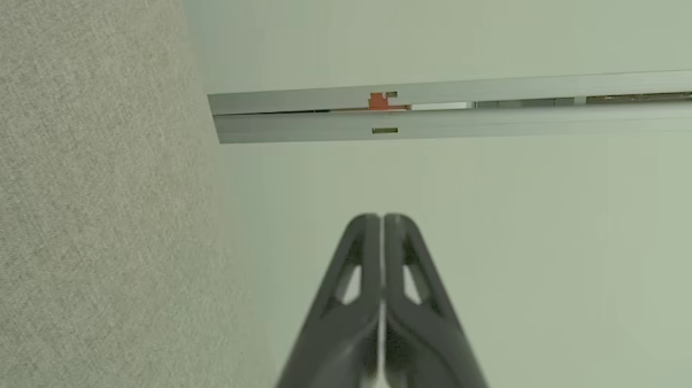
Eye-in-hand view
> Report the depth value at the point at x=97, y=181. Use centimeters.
26.1 centimeters from the camera.
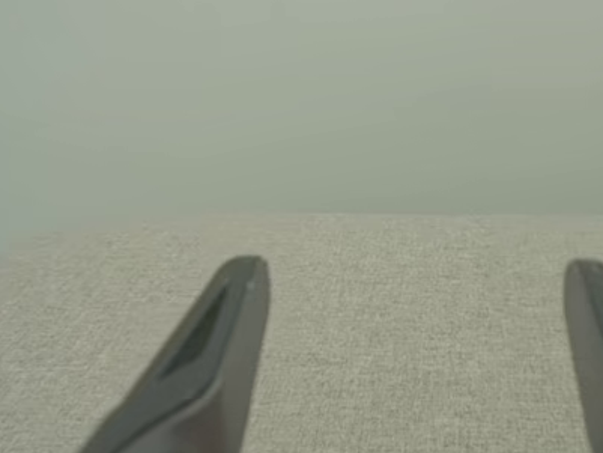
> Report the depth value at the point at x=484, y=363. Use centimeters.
29.2 centimeters from the camera.
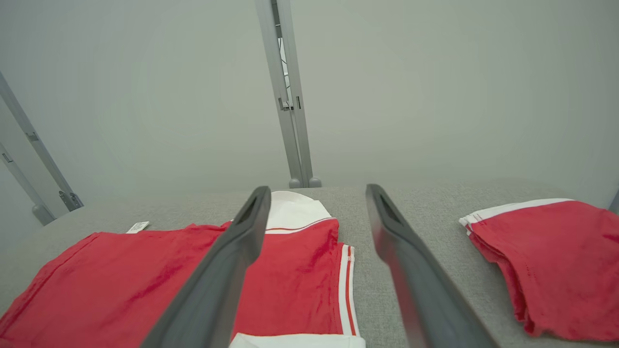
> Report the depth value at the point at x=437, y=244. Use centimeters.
29.7 centimeters from the camera.
